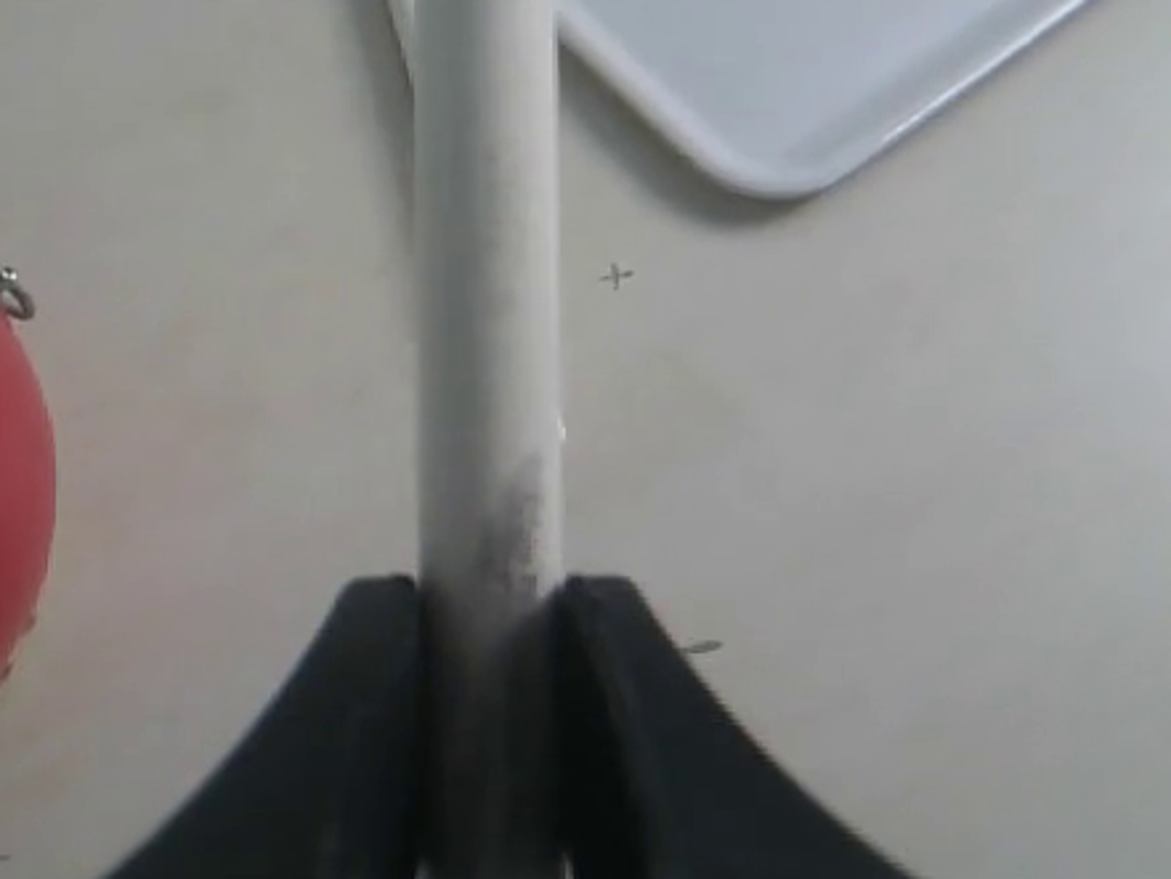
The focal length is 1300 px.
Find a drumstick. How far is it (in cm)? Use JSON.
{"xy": [484, 54], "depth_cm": 11.9}
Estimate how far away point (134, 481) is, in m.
0.332
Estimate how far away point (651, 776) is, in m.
0.082
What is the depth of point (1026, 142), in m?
0.405
